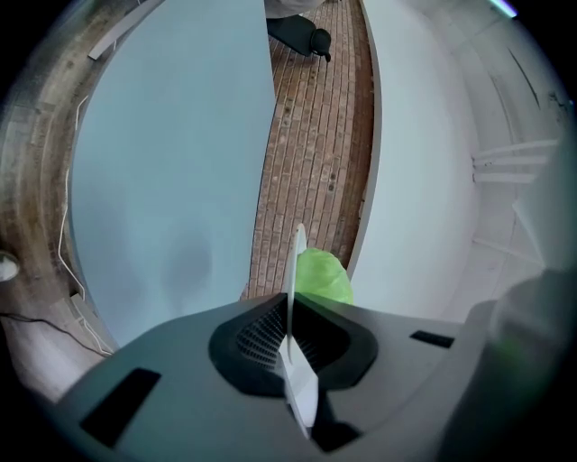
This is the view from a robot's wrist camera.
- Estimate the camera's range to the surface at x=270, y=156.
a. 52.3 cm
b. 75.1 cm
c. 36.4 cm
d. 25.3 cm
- b
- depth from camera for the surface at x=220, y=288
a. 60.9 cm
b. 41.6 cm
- b
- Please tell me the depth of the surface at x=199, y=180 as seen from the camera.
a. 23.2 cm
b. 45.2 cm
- a
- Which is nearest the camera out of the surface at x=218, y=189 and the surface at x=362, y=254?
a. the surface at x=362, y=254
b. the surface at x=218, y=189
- b
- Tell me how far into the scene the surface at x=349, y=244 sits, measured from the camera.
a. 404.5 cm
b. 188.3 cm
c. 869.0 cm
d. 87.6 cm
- d
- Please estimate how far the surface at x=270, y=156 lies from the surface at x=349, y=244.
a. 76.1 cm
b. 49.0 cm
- a
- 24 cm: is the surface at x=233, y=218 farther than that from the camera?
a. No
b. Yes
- b
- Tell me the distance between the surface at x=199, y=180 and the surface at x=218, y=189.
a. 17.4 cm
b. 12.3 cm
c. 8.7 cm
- c
